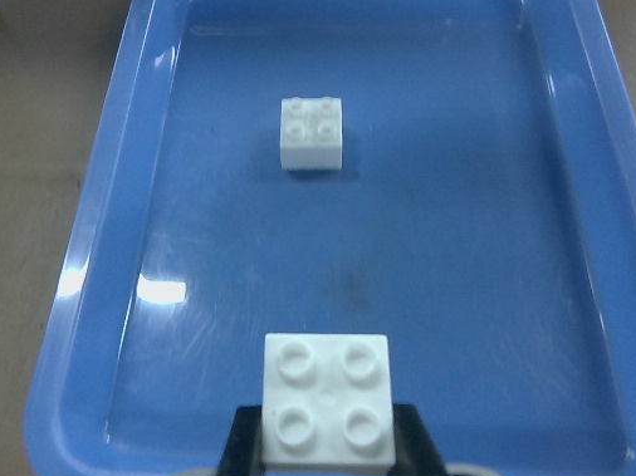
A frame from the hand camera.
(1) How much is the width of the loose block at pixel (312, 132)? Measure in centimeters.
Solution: About 3.2cm.
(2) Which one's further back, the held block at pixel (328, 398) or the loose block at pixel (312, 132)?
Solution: The loose block, it's more distant.
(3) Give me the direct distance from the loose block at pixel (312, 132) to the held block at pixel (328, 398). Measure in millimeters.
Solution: approx 182mm
